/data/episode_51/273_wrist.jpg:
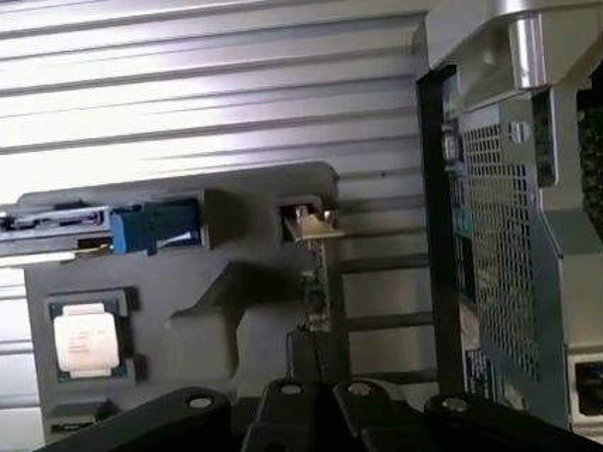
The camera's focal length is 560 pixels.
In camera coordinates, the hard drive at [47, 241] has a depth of 0.220 m.
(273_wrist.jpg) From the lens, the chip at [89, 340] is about 0.364 m away.
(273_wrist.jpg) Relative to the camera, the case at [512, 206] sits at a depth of 0.248 m.
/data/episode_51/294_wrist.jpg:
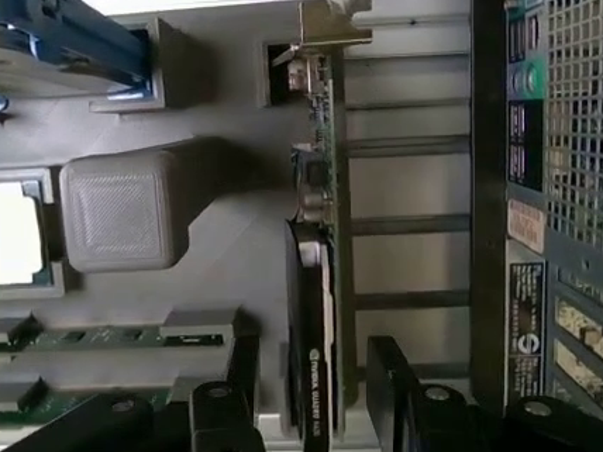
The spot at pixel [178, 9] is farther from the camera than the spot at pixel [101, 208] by 0.132 m.
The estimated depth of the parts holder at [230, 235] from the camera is 0.278 m.
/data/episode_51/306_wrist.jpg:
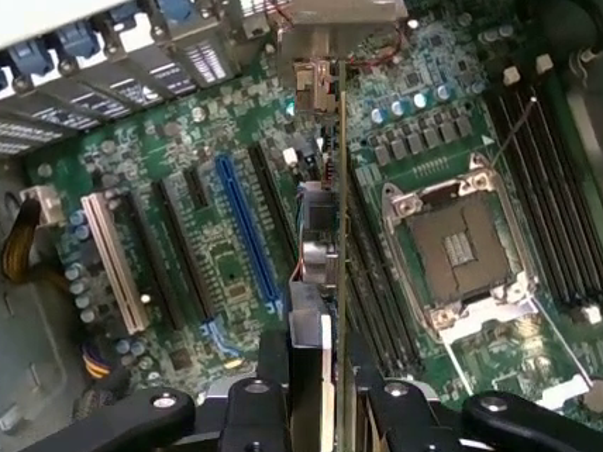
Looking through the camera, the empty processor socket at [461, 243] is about 0.340 m away.
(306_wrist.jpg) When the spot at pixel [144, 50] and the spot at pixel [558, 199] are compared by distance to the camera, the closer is the spot at pixel [144, 50].
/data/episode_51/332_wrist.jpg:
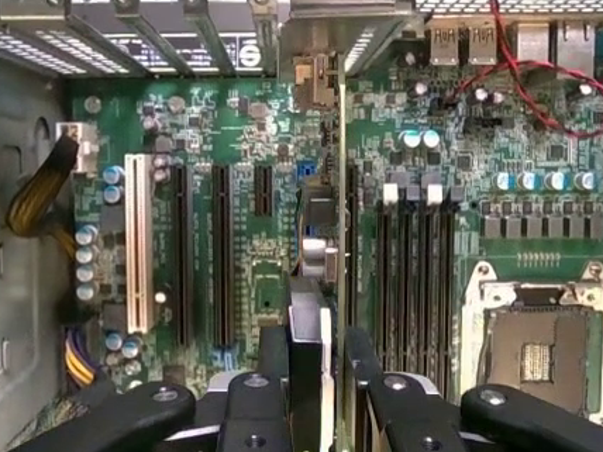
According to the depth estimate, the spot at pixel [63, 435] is 0.090 m from the camera.
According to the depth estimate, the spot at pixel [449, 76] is 0.270 m from the camera.
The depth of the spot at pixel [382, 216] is 0.272 m.
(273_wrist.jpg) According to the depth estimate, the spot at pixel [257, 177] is 0.369 m from the camera.
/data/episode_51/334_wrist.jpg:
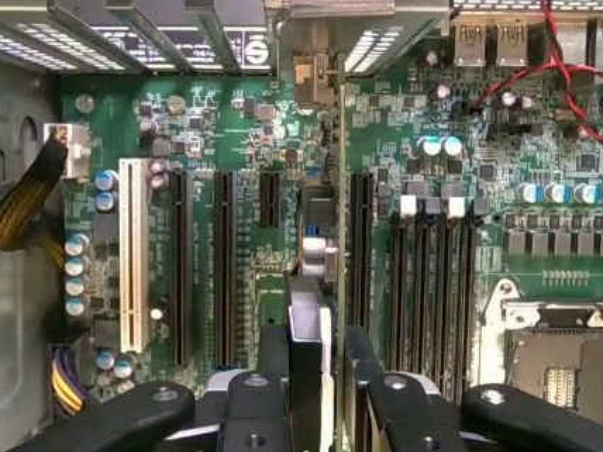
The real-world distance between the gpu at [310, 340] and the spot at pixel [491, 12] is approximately 0.148 m.
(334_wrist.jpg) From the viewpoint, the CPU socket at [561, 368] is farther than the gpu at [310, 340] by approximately 0.127 m.
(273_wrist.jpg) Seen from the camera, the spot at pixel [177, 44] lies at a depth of 0.366 m.
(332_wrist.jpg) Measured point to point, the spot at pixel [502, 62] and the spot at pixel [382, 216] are 0.091 m apart.
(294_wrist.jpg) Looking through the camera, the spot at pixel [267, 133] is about 0.269 m away.
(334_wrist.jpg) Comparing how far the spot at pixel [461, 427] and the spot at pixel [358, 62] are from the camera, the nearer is the spot at pixel [461, 427].
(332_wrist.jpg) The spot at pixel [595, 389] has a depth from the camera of 0.289 m.
